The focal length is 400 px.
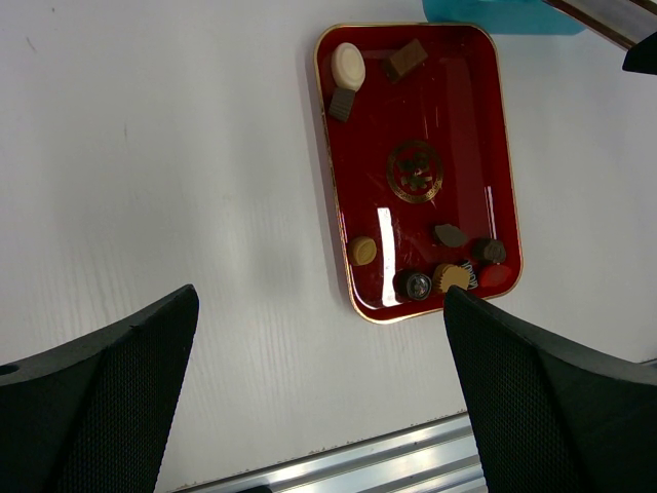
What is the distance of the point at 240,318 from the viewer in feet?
1.02

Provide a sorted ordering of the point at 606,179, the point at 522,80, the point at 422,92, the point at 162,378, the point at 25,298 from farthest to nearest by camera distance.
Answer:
1. the point at 606,179
2. the point at 522,80
3. the point at 422,92
4. the point at 25,298
5. the point at 162,378

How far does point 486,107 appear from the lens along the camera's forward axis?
1.188ft

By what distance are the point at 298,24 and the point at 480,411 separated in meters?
0.31

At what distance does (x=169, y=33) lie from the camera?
29.5cm

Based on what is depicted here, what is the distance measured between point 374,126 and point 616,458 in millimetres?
306

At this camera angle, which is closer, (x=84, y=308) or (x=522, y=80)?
(x=84, y=308)

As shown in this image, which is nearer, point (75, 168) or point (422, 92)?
point (75, 168)

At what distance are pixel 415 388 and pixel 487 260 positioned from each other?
130 mm

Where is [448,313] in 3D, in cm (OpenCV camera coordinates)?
(4.3, 2.4, 14.7)

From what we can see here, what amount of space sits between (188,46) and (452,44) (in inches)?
8.79

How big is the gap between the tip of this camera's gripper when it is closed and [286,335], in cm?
18.3

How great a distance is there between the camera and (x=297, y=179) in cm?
32.3

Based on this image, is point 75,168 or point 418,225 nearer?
point 75,168

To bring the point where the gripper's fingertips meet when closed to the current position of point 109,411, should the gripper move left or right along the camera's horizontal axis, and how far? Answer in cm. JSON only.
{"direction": "left", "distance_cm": 4.5}

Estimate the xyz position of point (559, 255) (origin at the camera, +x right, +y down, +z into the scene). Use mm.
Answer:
(228, 6, 396)

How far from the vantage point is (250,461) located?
1.037 feet

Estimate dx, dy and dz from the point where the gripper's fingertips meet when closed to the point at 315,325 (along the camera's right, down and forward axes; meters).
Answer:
(-0.008, 0.044, 0.180)

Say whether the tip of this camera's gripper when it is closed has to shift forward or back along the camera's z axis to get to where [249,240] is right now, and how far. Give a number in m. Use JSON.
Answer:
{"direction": "forward", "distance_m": 0.164}

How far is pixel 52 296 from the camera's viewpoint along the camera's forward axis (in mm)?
277

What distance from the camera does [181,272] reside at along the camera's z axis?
30.0 centimetres

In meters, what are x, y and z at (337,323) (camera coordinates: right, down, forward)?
(0.006, 0.061, 0.334)

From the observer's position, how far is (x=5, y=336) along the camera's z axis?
10.61 inches

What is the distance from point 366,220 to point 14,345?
0.27 meters

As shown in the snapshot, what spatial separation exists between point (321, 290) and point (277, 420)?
0.11m

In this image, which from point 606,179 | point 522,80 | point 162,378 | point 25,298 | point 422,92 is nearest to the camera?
point 162,378

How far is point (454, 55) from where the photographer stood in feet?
1.18
